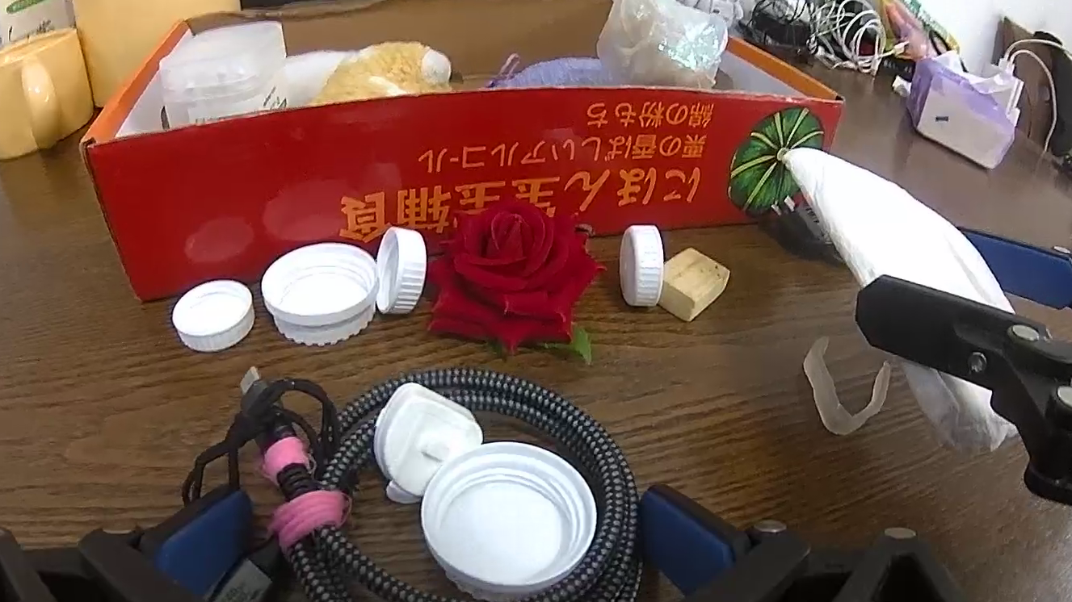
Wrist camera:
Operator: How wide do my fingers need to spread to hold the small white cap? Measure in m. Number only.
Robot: 0.026
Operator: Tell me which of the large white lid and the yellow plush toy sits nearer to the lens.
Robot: large white lid
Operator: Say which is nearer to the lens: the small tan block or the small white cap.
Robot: small white cap
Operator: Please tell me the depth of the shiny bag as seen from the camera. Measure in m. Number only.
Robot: 0.236
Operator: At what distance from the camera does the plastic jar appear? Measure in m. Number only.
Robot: 0.204
